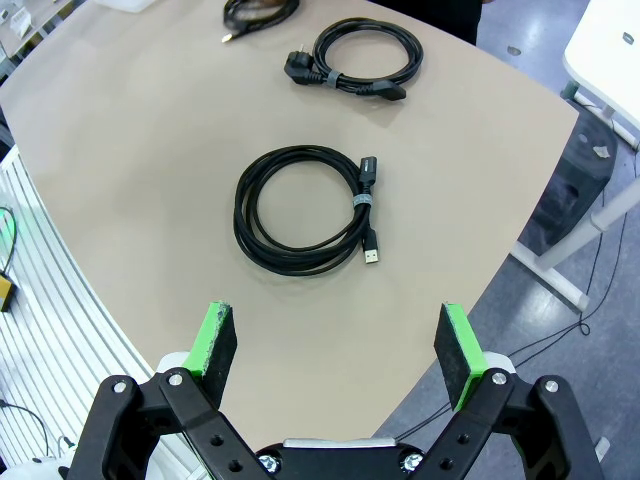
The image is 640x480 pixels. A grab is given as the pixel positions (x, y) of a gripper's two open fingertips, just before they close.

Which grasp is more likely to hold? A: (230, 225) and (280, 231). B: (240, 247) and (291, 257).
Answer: A

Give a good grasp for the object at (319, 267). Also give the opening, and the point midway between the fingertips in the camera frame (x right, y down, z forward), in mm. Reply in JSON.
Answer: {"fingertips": [[344, 206], [380, 205]], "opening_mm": 38, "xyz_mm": [43, -44, 376]}

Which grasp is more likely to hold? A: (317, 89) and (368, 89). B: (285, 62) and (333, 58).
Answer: B

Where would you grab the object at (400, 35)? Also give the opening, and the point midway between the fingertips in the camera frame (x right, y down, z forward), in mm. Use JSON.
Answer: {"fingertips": [[329, 105], [355, 74]], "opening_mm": 64, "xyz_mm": [27, -202, 430]}

